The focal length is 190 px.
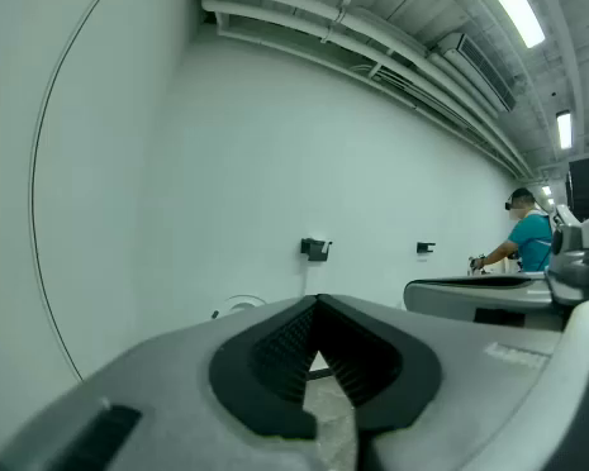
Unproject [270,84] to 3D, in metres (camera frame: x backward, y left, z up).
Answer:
(-1.113, 0.192, 1.075)

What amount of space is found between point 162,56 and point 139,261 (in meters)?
1.19

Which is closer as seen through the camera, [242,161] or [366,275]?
[242,161]

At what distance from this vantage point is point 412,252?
160.1 cm

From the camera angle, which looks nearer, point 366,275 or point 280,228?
point 280,228

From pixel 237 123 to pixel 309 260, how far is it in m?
0.99

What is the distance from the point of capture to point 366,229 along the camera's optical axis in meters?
1.42

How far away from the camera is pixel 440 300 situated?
10.1 centimetres

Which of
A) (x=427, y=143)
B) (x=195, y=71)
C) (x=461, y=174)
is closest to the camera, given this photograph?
(x=195, y=71)

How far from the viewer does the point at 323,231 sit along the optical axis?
1.31 m

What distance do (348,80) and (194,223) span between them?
1691mm

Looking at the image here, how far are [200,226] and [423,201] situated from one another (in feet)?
6.32

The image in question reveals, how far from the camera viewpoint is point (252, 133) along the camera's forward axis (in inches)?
43.81

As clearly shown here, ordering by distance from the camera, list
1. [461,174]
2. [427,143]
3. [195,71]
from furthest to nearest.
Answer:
1. [461,174]
2. [427,143]
3. [195,71]

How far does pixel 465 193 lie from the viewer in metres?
1.93

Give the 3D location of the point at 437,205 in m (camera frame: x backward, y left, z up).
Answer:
(-1.714, -1.525, 0.278)

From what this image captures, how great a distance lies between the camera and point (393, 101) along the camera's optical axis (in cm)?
147.6

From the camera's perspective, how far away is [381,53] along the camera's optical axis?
0.99 metres

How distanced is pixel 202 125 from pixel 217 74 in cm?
42.5

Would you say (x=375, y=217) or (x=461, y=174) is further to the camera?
(x=461, y=174)

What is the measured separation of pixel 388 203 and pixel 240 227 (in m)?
1.19

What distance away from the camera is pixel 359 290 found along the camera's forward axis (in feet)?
4.68

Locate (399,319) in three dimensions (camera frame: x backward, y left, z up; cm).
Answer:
(-7.9, -4.7, -4.0)
